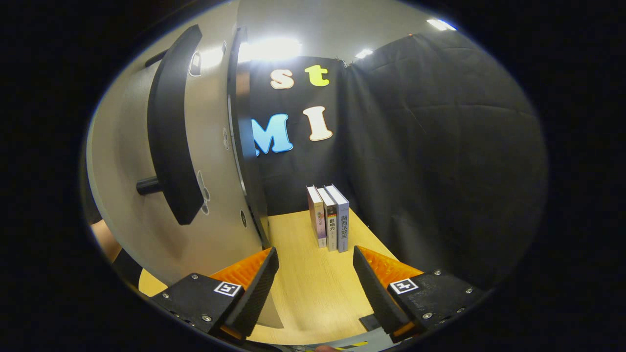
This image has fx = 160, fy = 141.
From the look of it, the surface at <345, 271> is 0.399 meters from the camera.
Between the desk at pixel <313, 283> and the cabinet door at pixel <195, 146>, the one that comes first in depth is the cabinet door.
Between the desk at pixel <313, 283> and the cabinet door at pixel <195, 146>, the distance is 0.468 meters.
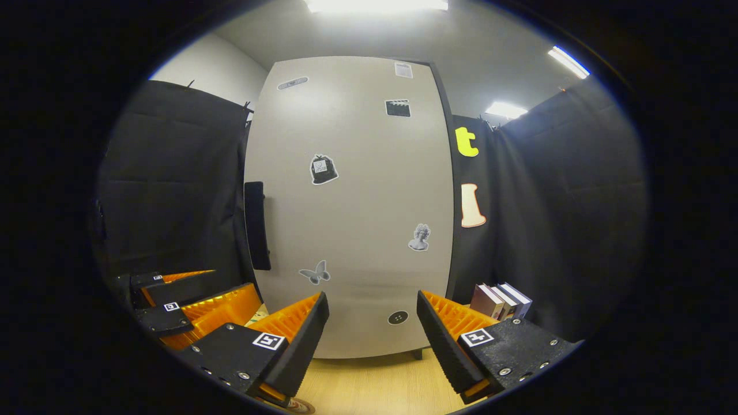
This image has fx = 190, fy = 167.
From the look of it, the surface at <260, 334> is 0.061 meters from the camera.
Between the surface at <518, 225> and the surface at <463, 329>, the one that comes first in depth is the surface at <463, 329>.
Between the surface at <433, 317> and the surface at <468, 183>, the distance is 1.110 meters.
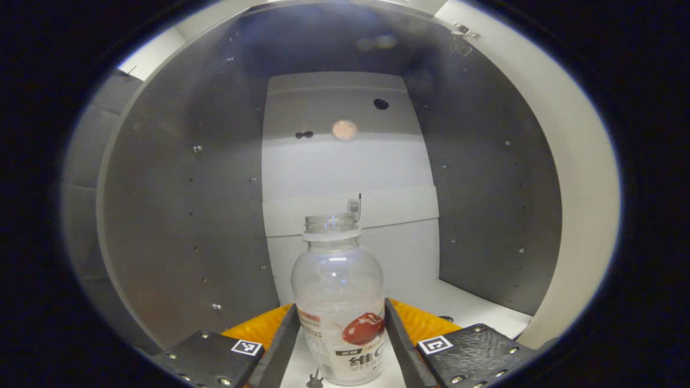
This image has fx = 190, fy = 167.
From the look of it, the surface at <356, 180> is 0.387 meters from the camera.
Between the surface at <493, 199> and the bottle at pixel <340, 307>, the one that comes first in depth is the bottle at pixel <340, 307>.
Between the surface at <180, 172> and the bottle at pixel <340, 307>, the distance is 0.162 meters.
